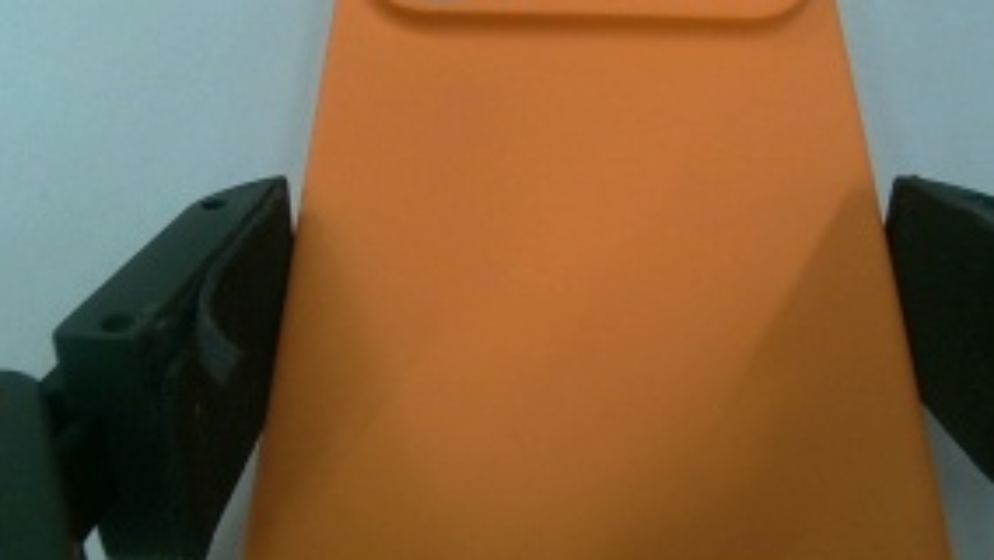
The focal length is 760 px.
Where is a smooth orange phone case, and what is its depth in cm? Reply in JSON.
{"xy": [593, 442], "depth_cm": 7.5}
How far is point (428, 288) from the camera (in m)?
0.08
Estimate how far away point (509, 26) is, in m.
0.10
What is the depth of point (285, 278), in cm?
8.4
